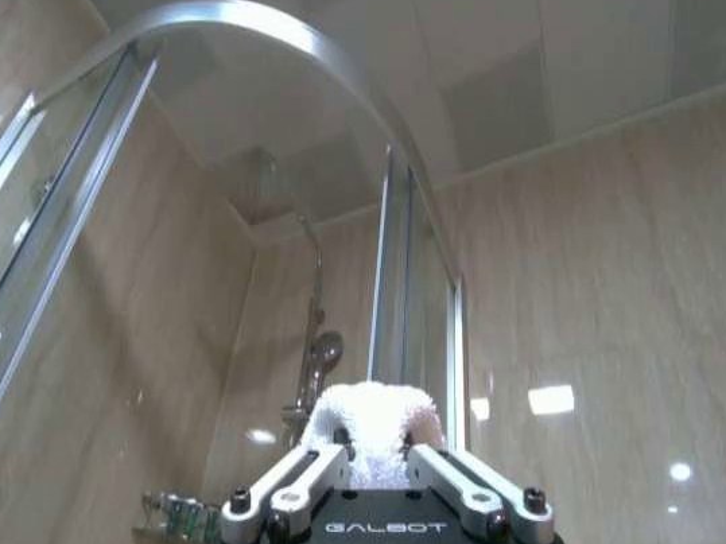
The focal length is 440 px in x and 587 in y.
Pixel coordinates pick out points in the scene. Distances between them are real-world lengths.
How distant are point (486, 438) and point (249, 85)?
3.450 feet

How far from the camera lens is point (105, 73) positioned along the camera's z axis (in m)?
1.01

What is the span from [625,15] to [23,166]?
5.010ft

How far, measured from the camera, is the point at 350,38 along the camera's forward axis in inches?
49.98

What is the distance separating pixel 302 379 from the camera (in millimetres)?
1415

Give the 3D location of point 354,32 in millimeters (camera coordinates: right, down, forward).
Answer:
(-25, -510, 1268)

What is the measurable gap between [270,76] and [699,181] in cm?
120.9

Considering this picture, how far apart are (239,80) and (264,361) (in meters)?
0.71

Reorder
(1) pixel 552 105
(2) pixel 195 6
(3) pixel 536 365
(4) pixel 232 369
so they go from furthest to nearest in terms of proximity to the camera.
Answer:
(4) pixel 232 369, (1) pixel 552 105, (3) pixel 536 365, (2) pixel 195 6

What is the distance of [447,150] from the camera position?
4.821ft

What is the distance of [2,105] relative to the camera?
1.06 metres

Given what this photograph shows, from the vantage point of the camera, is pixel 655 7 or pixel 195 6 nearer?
pixel 195 6

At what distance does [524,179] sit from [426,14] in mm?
503

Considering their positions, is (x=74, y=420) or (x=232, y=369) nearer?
(x=74, y=420)

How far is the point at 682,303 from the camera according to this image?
3.411ft

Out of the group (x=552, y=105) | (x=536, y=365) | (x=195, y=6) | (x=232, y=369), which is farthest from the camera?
(x=232, y=369)

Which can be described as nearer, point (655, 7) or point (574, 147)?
point (655, 7)

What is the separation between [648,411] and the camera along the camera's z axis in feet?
3.16

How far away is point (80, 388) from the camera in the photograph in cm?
109.3

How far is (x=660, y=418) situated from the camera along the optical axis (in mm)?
948

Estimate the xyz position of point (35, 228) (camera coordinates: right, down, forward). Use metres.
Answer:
(-0.520, -0.052, 0.675)

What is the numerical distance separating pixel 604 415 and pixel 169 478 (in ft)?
3.93

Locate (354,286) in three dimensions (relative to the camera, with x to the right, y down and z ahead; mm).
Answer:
(-30, 37, 1527)
